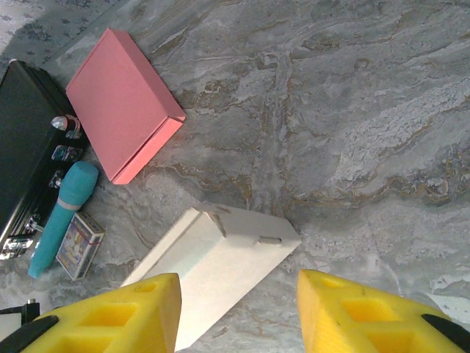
Suppose the teal cylinder at pixel (62, 217) was the goal and the gripper had been traveling to the right as the camera sees it. Has it overshot or stopped short?

Overshot.

Sorting the image centre and the pink flat box at pixel (121, 103) by x ascending, which comes first, the centre or the object?

The object.

